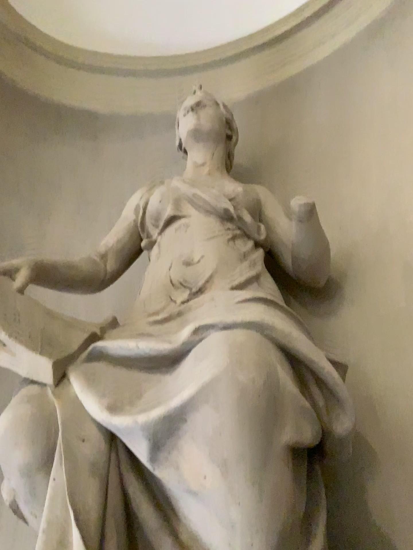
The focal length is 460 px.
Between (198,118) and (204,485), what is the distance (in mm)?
2054

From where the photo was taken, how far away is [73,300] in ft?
7.68

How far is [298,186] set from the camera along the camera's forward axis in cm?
293

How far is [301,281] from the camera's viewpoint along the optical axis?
2.40m

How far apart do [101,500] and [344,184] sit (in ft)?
7.08

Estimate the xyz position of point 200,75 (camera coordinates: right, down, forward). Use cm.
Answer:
(-6, -164, 381)

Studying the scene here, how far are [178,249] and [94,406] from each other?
1.00 m

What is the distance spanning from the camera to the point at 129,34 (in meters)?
4.07

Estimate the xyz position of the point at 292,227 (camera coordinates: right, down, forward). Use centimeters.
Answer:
(39, -21, 210)

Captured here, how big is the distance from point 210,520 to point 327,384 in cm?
49

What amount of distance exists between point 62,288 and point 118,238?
43cm

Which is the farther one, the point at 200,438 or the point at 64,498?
the point at 64,498

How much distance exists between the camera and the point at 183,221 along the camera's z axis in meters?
2.20

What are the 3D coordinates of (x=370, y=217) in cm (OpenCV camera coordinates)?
(88, -31, 250)

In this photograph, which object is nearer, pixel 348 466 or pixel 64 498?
pixel 64 498

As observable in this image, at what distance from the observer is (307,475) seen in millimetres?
1427

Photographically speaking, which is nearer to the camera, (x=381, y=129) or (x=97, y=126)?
(x=381, y=129)

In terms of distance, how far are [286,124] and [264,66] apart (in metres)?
0.69

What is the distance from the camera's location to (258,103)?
11.4 feet

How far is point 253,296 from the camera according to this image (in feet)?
5.24

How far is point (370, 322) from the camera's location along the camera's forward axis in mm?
2262

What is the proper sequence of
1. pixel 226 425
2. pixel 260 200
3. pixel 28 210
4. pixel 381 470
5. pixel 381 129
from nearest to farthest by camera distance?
1. pixel 226 425
2. pixel 381 470
3. pixel 260 200
4. pixel 381 129
5. pixel 28 210

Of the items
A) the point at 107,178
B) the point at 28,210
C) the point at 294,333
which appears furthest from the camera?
the point at 107,178
